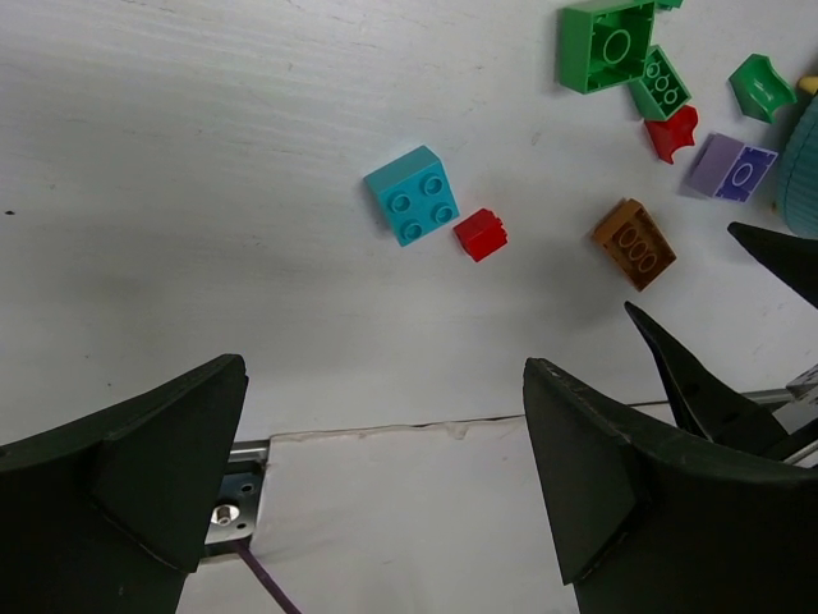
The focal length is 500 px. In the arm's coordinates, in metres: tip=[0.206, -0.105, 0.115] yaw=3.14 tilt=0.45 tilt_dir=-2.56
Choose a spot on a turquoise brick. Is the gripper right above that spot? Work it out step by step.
Turquoise brick: at (410, 188)
Spot straight below the gripper: (301, 218)
Error right in the picture ≈ 0.045 m
Error up in the picture ≈ 0.015 m
Picture right, in the arm's axes = (cos(yaw), sin(yaw)) = (cos(3.14), sin(3.14)) = (-1.000, 0.002)
Picture up, in the arm's axes = (-sin(yaw), cos(yaw)) = (-0.002, -1.000)
Move = error right * picture right + error up * picture up = 0.045 * (-1.000, 0.002) + 0.015 * (-0.002, -1.000) = (-0.045, -0.015) m
New position = tip + move = (0.206, -0.105) + (-0.045, -0.015) = (0.161, -0.120) m
Distance to move = sqrt((-0.045)^2 + (-0.015)^2) = 0.047 m
Lined up (within 0.02 m)? 0.047 >= 0.02, so no
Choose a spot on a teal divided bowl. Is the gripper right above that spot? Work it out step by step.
Teal divided bowl: at (799, 163)
Spot straight below the gripper: (301, 218)
Error right in the picture ≈ 0.277 m
Error up in the picture ≈ -0.001 m
Picture right, in the arm's axes = (cos(yaw), sin(yaw)) = (cos(3.14), sin(3.14)) = (-1.000, 0.002)
Picture up, in the arm's axes = (-sin(yaw), cos(yaw)) = (-0.002, -1.000)
Move = error right * picture right + error up * picture up = 0.277 * (-1.000, 0.002) + (-0.001) * (-0.002, -1.000) = (-0.277, 0.002) m
New position = tip + move = (0.206, -0.105) + (-0.277, 0.002) = (-0.071, -0.103) m
Distance to move = sqrt((-0.277)^2 + 0.002^2) = 0.277 m
Lined up (within 0.02 m)? 0.277 >= 0.02, so no
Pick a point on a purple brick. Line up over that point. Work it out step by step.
Purple brick: at (731, 169)
Spot straight below the gripper: (301, 218)
Error right in the picture ≈ 0.236 m
Error up in the picture ≈ -0.001 m
Picture right, in the arm's axes = (cos(yaw), sin(yaw)) = (cos(3.14), sin(3.14)) = (-1.000, 0.002)
Picture up, in the arm's axes = (-sin(yaw), cos(yaw)) = (-0.002, -1.000)
Move = error right * picture right + error up * picture up = 0.236 * (-1.000, 0.002) + (-0.001) * (-0.002, -1.000) = (-0.236, 0.001) m
New position = tip + move = (0.206, -0.105) + (-0.236, 0.001) = (-0.030, -0.104) m
Distance to move = sqrt((-0.236)^2 + 0.001^2) = 0.236 m
Lined up to begin with (within 0.02 m)? 0.236 >= 0.02, so no
